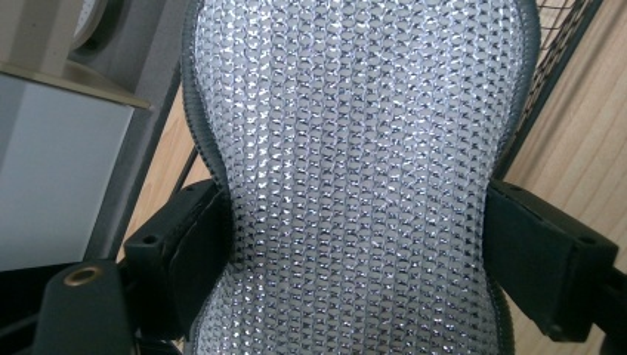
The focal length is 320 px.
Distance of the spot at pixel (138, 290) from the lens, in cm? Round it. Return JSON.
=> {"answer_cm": 6}
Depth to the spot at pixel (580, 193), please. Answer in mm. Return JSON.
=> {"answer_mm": 192}
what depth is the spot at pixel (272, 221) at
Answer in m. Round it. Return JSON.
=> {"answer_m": 0.08}
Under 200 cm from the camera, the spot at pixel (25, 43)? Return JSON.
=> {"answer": true}
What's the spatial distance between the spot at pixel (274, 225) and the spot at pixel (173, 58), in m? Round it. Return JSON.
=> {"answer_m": 1.41}
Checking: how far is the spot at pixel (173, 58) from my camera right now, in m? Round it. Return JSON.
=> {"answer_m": 1.28}
